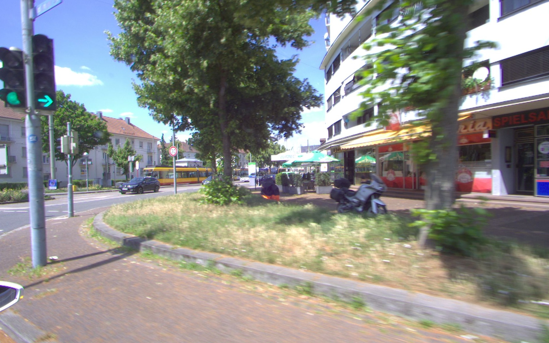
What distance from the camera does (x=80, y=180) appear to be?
47266mm

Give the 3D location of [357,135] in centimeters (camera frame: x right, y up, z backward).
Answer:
(540, 221, -1844)

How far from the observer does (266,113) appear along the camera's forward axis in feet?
31.1

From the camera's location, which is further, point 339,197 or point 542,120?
point 542,120

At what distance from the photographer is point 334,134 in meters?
25.8

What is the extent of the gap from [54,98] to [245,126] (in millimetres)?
7505

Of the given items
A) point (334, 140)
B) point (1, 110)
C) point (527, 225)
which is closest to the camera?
point (527, 225)

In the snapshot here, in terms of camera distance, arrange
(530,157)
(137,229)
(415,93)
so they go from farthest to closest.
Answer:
1. (530,157)
2. (137,229)
3. (415,93)

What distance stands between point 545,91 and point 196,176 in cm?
5254

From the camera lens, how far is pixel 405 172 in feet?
52.7

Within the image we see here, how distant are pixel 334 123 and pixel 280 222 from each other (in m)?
20.9

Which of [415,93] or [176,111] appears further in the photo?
[176,111]

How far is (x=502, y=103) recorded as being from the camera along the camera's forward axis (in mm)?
10379

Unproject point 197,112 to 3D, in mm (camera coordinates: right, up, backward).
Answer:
(-2953, 2167, -10975)

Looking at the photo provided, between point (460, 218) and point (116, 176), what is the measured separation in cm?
6484

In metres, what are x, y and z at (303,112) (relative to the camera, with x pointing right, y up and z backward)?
(1.04, 2.01, -10.18)

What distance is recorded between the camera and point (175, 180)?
163 ft

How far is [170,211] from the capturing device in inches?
324

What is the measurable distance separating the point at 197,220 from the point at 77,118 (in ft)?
127

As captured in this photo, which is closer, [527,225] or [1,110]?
[527,225]

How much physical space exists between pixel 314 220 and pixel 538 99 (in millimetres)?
9089

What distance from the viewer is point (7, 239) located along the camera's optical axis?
21.0ft

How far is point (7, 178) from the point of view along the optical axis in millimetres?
40681
